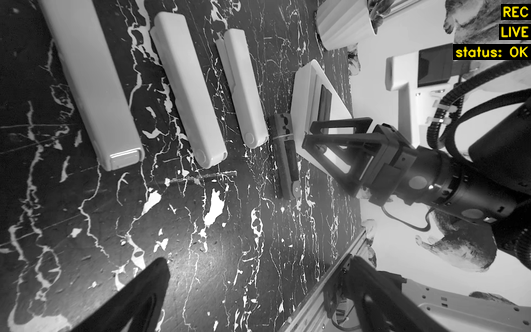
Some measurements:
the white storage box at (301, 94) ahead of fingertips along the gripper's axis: 305 millimetres
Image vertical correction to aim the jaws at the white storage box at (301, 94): Up
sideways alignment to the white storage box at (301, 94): Right by 80 millimetres
